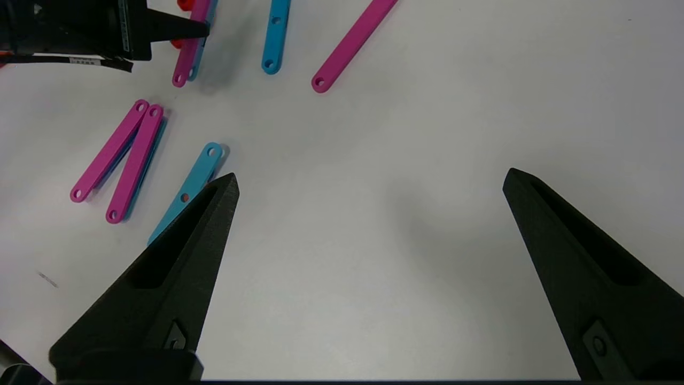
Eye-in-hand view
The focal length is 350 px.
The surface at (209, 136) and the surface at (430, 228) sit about 0.235 m from each other.
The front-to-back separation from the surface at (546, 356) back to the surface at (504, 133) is 0.045 m.
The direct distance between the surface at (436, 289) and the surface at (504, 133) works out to 0.137 m.
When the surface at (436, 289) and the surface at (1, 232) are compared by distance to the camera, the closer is the surface at (436, 289).
